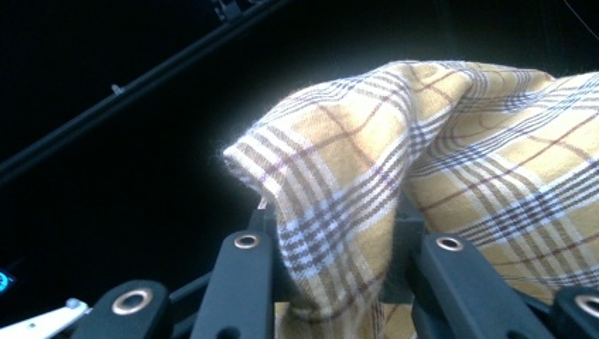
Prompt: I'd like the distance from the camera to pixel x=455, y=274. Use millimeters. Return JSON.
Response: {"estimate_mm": 61}

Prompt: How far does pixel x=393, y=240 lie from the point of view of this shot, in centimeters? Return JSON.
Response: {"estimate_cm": 7.7}

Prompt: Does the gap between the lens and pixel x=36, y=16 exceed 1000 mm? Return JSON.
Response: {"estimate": false}

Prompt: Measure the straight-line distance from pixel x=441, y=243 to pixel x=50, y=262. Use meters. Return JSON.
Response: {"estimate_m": 1.096}

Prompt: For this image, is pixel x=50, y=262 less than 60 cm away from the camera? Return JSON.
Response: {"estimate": false}

